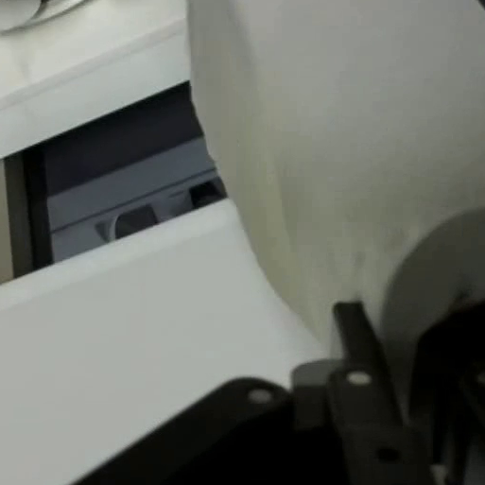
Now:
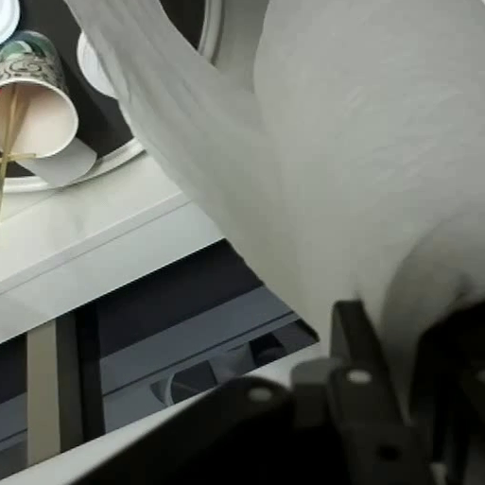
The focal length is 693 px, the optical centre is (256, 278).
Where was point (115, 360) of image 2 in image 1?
[62, 199]
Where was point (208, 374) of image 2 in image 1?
[149, 216]
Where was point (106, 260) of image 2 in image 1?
[52, 104]
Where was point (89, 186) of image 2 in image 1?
[34, 31]
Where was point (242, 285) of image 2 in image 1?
[185, 133]
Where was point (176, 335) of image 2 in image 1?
[119, 179]
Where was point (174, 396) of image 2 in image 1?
[117, 236]
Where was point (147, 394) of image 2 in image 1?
[92, 233]
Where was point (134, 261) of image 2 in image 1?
[79, 107]
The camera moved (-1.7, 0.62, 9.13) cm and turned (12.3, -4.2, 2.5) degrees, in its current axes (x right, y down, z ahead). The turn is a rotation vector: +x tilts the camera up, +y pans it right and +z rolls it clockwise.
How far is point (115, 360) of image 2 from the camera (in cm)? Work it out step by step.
In image 1: (62, 199)
Lens distortion: small
Corrected for the turn = (62, 199) rotated by (-12.3, 4.2, -2.5) degrees = (116, 356)
Shift in y = 356 - 360 = -4 px, too small to triangulate
Depth by eye ≈ 98.6 cm
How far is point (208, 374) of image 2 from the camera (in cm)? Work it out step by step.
In image 1: (149, 216)
Lens distortion: small
Corrected for the turn = (149, 216) rotated by (-12.3, 4.2, -2.5) degrees = (201, 369)
Shift in x = 201 - 208 = -7 px, too small to triangulate
Depth by eye ≈ 100.8 cm
